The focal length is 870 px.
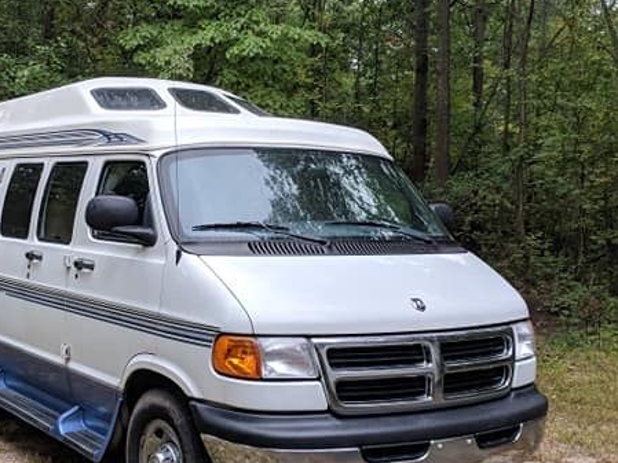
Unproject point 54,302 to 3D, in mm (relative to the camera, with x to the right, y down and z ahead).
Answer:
(-1666, 468, 5565)

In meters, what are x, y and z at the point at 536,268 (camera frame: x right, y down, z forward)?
(4.07, 0.67, 15.98)

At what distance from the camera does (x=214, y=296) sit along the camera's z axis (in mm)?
4118

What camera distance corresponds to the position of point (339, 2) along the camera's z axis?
16.1 metres

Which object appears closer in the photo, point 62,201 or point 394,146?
point 62,201

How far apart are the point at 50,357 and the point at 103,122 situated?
5.21 feet

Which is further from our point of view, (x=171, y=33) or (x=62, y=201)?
(x=171, y=33)

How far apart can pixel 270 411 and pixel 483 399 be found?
3.93 ft

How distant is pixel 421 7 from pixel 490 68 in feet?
7.52

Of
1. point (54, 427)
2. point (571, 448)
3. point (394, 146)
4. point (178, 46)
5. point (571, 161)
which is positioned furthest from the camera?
point (394, 146)

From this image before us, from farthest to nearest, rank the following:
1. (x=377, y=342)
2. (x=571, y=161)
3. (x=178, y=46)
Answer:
(x=571, y=161), (x=178, y=46), (x=377, y=342)

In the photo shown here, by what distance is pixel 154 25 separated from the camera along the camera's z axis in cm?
1200

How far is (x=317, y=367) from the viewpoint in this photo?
404 centimetres

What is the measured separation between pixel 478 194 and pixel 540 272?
5.88ft

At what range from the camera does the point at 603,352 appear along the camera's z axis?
11.0 m

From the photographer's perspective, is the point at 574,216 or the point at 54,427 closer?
the point at 54,427

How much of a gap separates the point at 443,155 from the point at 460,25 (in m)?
5.33

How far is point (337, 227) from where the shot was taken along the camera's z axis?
16.2ft

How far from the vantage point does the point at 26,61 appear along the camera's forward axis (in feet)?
39.5

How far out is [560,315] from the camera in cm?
1439

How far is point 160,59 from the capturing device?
11.1 meters

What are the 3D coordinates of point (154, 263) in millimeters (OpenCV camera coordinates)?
(-822, 169, 4568)

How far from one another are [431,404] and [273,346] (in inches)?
34.4
